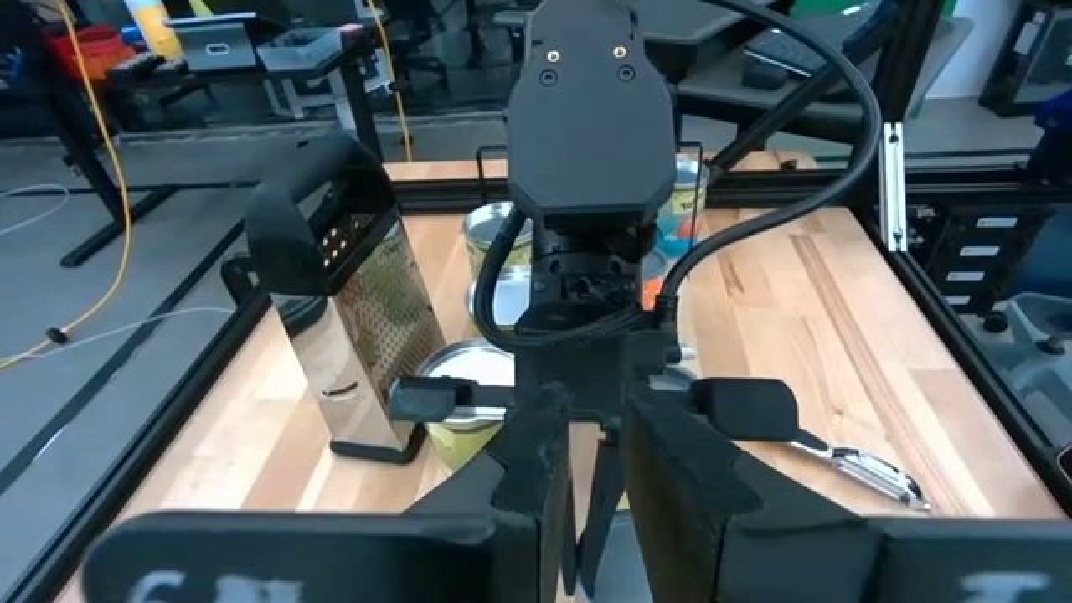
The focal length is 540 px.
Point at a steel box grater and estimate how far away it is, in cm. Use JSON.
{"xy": [332, 258], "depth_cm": 35.7}
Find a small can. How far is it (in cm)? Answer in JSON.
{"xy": [481, 225], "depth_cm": 46.4}
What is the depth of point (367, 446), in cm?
45.3
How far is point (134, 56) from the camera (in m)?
1.89
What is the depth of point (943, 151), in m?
2.67
